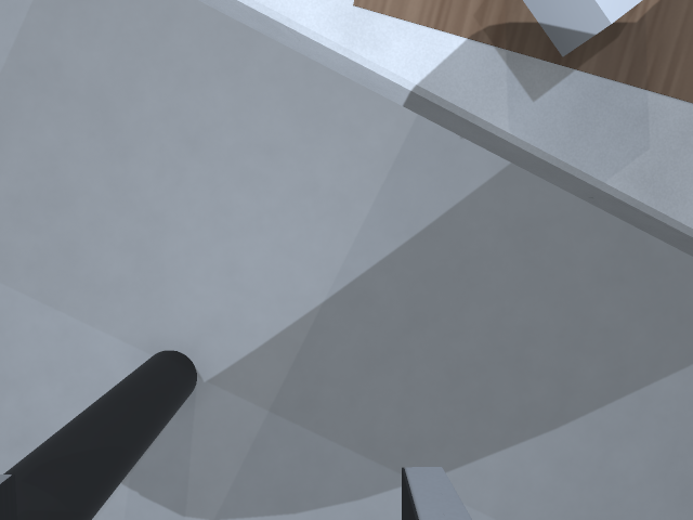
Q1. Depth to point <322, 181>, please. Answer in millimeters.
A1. 925 mm

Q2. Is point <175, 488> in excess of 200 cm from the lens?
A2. no

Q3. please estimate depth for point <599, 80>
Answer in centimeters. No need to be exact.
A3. 18 cm

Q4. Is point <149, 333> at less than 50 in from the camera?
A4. yes

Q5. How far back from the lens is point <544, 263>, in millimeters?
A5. 944 mm

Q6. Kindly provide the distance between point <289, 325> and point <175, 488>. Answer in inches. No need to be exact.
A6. 13 in

